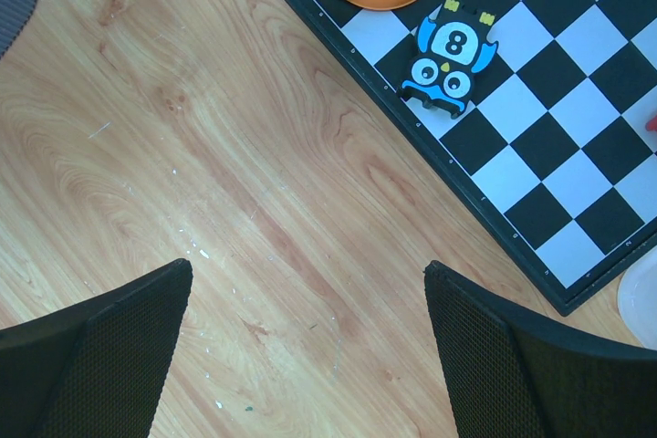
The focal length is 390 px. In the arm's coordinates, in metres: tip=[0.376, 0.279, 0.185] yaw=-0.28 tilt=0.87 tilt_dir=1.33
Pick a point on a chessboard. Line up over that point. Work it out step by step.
Chessboard: pixel (578, 155)
Spot straight below the gripper: (323, 242)
Error right in the picture ≈ 0.182 m
Error up in the picture ≈ 0.065 m
Picture right, in the arm's axes = (cos(yaw), sin(yaw)) = (cos(-0.28), sin(-0.28)) = (0.961, -0.276)
Picture up, in the arm's axes = (-sin(yaw), cos(yaw)) = (0.276, 0.961)
Move = error right × picture right + error up × picture up = 0.182 × (0.961, -0.276) + 0.065 × (0.276, 0.961) = (0.193, 0.012) m
Target = tip + move = (0.376, 0.279) + (0.193, 0.012) = (0.569, 0.291) m
Length of the move = √(0.193² + 0.012²) = 0.193 m
Lined up before moving (within 0.02 m)? 0.193 ≥ 0.02, so no
